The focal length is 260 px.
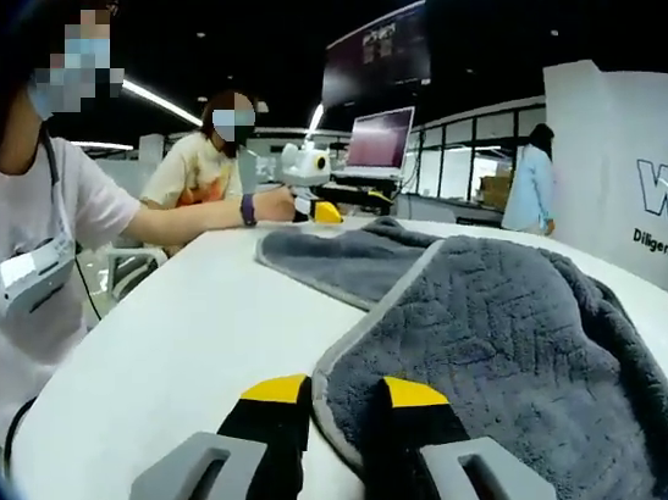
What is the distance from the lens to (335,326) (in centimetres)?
17.7

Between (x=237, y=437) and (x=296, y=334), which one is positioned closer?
(x=237, y=437)

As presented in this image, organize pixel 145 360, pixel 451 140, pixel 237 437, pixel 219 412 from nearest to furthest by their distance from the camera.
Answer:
pixel 237 437
pixel 219 412
pixel 145 360
pixel 451 140

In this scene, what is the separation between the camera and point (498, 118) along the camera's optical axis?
123.14 inches

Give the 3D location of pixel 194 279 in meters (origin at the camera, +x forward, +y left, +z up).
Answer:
(0.233, 0.140, -0.029)

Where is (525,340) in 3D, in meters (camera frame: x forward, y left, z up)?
(0.117, -0.114, -0.053)

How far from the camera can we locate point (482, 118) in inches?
136.97

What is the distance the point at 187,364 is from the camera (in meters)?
0.119

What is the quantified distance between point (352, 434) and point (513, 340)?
107 millimetres

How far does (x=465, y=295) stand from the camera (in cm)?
14.7

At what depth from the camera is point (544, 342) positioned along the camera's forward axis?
0.361ft

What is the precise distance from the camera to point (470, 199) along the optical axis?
3.794 m

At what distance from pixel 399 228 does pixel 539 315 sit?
34.6 cm

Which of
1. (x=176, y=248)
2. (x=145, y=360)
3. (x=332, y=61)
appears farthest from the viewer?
(x=332, y=61)

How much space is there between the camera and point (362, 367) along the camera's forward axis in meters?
0.123

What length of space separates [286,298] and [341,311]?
5.0 centimetres

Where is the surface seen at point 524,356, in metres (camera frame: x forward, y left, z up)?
(0.112, -0.112, -0.061)

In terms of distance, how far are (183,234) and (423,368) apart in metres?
0.485

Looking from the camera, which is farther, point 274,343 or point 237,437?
point 274,343

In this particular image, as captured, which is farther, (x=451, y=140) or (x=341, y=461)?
(x=451, y=140)

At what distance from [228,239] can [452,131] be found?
16.927ft

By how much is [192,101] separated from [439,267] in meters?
5.226

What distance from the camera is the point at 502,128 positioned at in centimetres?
310.4
